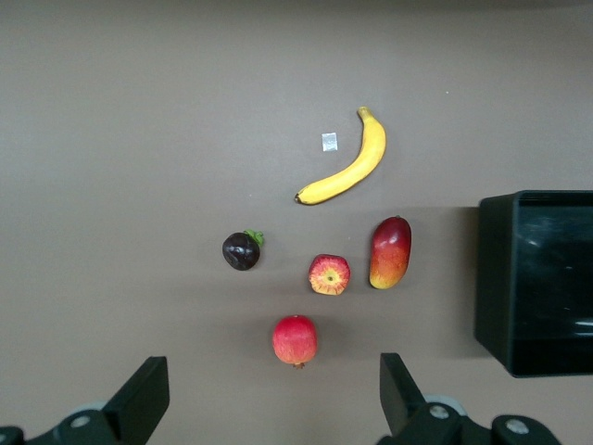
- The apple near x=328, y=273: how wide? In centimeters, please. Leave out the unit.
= 6.6
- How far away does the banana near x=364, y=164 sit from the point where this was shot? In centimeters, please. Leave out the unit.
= 57.1
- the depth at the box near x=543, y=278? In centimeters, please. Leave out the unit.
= 61.7
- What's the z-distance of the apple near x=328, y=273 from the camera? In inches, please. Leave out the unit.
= 22.2
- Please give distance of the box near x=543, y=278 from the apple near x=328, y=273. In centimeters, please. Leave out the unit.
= 38.2
